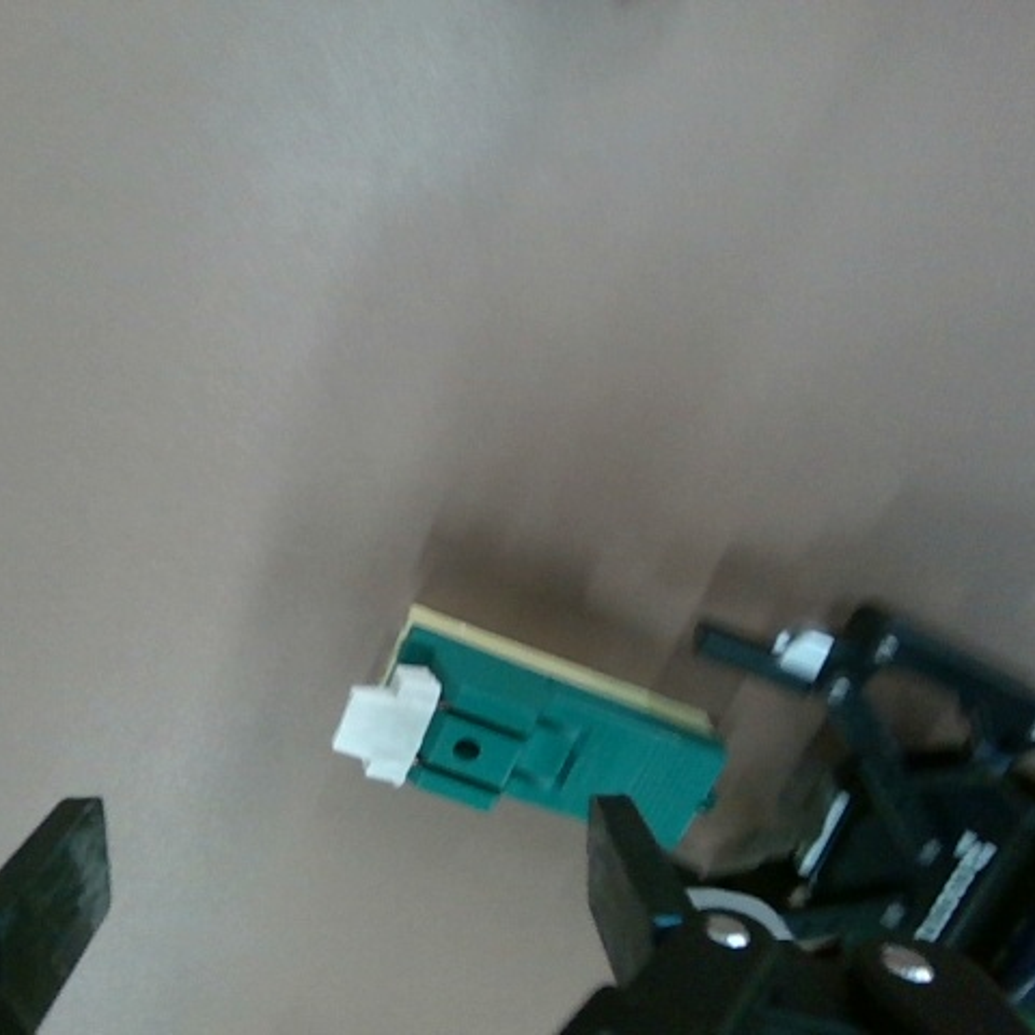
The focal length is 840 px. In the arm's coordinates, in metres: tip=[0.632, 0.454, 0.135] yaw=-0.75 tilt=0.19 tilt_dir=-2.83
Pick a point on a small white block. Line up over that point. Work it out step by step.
Small white block: pixel (384, 723)
Going straight down, the gripper lands at: (405, 575)
Gap right in the picture ~ -0.002 m
Gap up in the picture ~ -0.030 m
Picture right, in the arm's axes = (cos(yaw), sin(yaw)) = (cos(-0.75), sin(-0.75)) = (0.732, -0.682)
Picture up, in the arm's axes = (-sin(yaw), cos(yaw)) = (0.682, 0.732)
Move = gap right * picture right + gap up * picture up = -0.002 * (0.732, -0.682) + (-0.030) * (0.682, 0.732) = (-0.022, -0.021) m
Goal = tip + move = (0.632, 0.454) + (-0.022, -0.021) = (0.610, 0.433) m
Length of the move = sqrt((-0.022)**2 + (-0.021)**2) = 0.030 m
Already lined up (within 0.02 m)? 0.030 >= 0.02, so no
